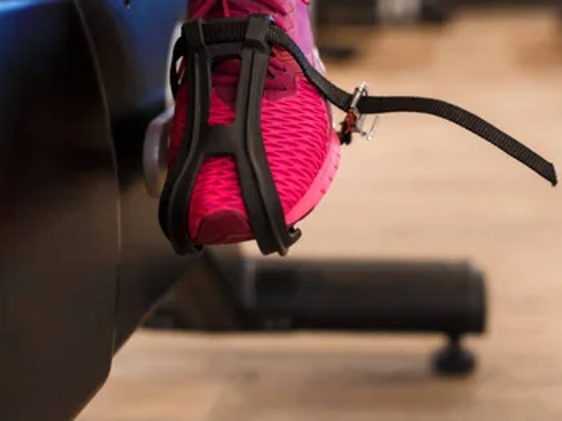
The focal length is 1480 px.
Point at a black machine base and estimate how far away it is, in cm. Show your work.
Pixel: (330, 300)
Opposite edges: (170, 293), (487, 306)
Span in the image = sqrt((487 - 170)^2 + (306 - 293)^2) = 317 px
Actual span: about 28.9 cm
Distance from the camera = focal length * actual span / span in the image = 1480 * 28.9 / 317 = 134.9 cm
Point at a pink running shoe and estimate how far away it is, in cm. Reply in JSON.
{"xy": [281, 101], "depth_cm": 101.9}
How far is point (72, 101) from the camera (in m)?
0.936
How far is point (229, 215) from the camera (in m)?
0.948
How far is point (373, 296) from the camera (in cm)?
135.0
